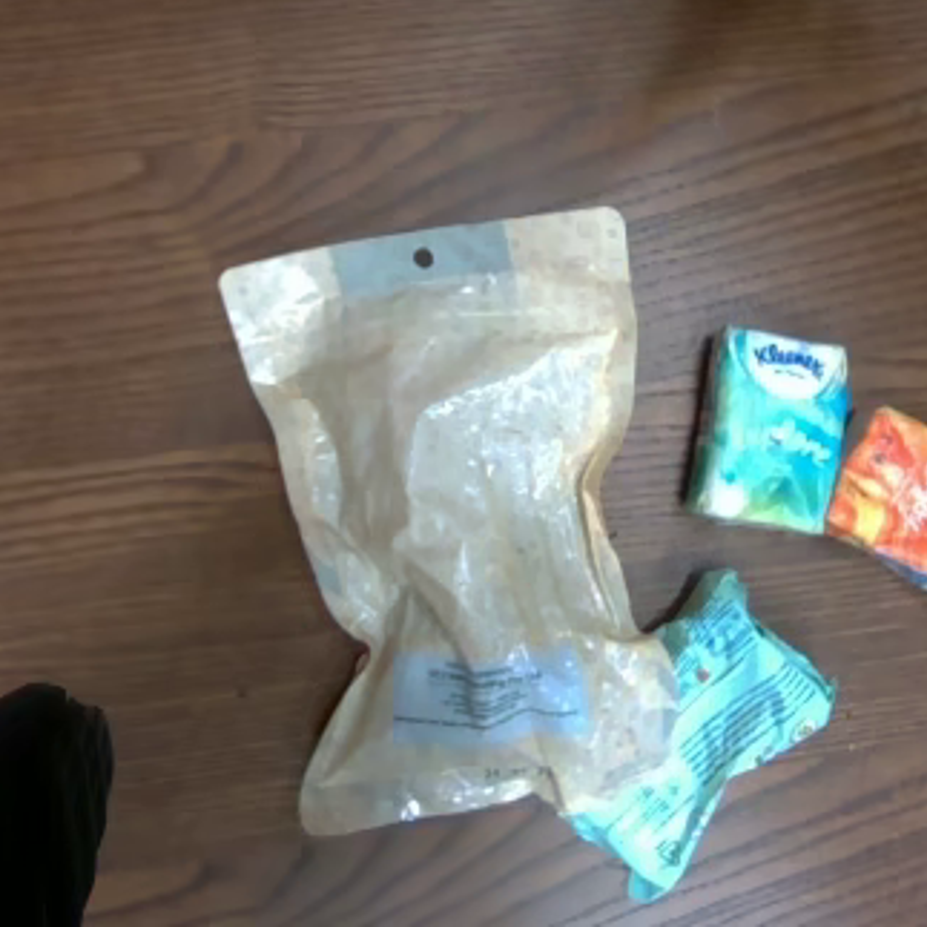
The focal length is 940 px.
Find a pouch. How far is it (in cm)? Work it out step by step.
Location: (460, 526)
Edges: (419, 233), (491, 805)
Apparent size = √((491 - 419)² + (805 - 233)²) = 577 px
Real size ≈ 21.4 cm
Depth = focal length · real size / apparent size = 940 · 21.4 / 577 = 34.9 cm
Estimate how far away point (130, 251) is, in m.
0.372
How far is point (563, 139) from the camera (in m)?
0.387
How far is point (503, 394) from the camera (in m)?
0.336
